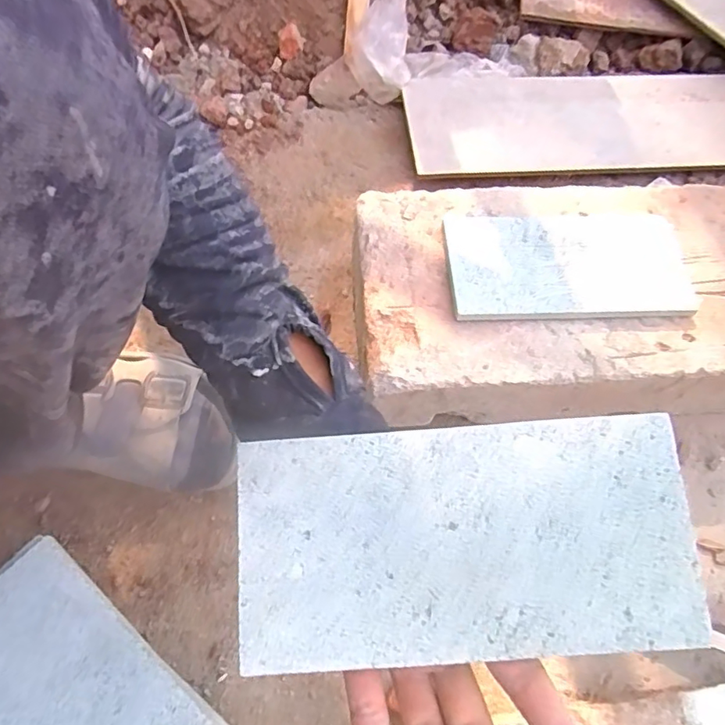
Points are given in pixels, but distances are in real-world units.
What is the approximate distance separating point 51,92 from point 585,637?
0.851ft

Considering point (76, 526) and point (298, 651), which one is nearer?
point (298, 651)

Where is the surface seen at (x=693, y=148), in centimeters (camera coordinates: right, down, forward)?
(40.8, -26.4, 67.6)

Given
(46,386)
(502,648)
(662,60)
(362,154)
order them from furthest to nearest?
1. (662,60)
2. (362,154)
3. (502,648)
4. (46,386)

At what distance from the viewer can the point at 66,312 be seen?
0.13 meters

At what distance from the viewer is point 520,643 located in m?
0.23

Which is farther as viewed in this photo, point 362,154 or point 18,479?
point 362,154

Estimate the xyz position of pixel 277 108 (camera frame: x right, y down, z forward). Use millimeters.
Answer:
(-111, -332, 718)

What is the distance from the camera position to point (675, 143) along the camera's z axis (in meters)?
0.68

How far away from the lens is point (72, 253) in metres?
0.12

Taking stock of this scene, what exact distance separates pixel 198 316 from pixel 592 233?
0.36m

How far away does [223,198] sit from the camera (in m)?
0.29

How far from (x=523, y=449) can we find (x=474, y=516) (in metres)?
0.04

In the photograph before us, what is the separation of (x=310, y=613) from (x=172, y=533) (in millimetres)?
257

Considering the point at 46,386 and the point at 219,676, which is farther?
the point at 219,676

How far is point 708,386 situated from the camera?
1.507ft

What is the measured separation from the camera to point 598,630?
0.23m

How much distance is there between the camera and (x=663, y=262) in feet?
1.58

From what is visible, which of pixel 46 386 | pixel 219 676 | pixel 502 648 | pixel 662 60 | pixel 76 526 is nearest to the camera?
pixel 46 386

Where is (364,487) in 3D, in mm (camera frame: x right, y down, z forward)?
(1, 57, 249)

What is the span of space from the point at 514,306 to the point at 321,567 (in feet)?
0.92

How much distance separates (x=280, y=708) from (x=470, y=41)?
793 mm

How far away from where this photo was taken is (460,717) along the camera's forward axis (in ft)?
0.75
